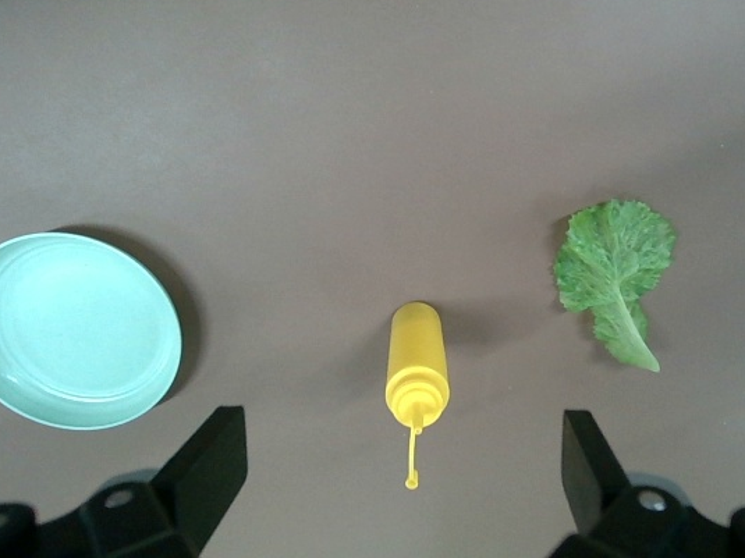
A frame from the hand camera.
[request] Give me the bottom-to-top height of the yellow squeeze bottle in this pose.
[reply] 155 millimetres
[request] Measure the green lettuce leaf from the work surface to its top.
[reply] 36 millimetres
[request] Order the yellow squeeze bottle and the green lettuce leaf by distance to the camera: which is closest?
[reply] The yellow squeeze bottle
